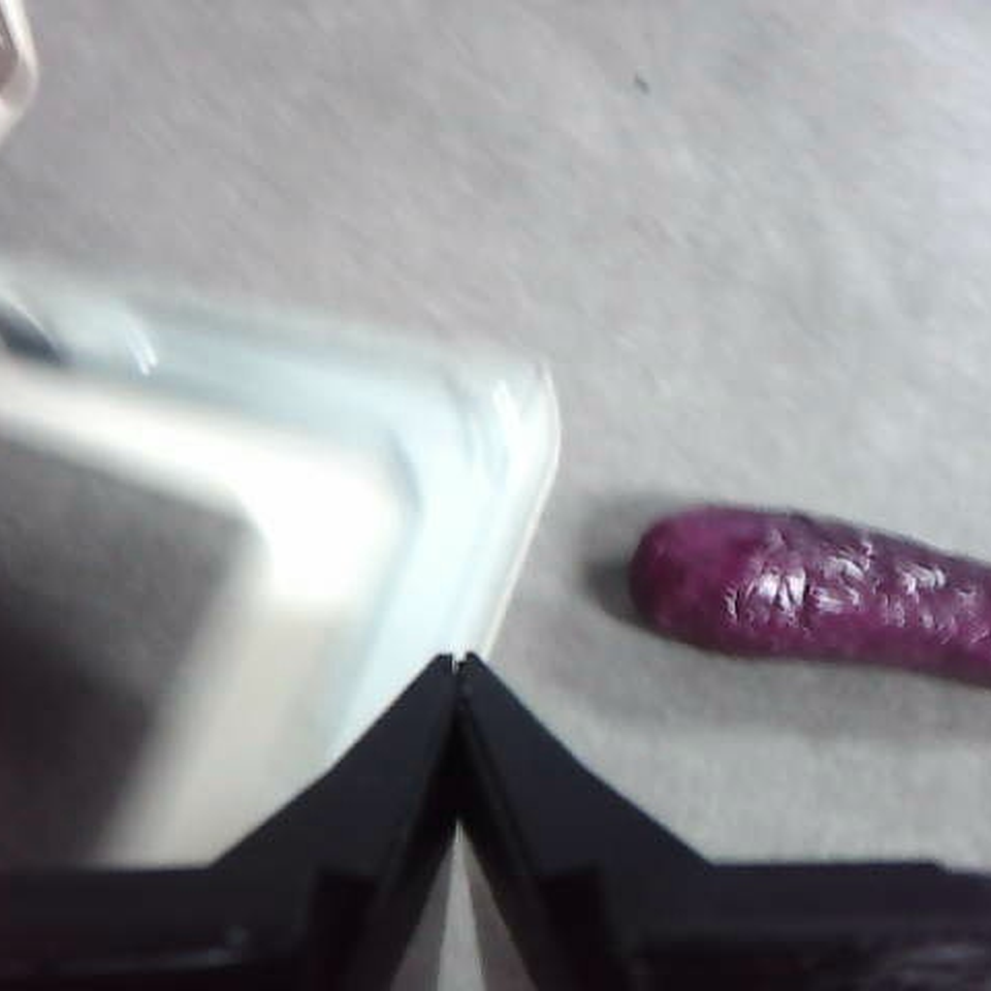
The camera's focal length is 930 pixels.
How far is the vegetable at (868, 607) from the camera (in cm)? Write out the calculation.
True span ≈ 3.4 cm
Endpoints: (861, 661), (879, 532)
Apparent span = √((879 − 861)² + (661 − 532)²) = 130 px
Distance from the camera = focal length × true span ÷ apparent span = 930 × 3.4 ÷ 130 = 24.3 cm
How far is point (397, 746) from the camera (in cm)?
10.1
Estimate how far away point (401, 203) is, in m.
0.292
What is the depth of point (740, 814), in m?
0.251
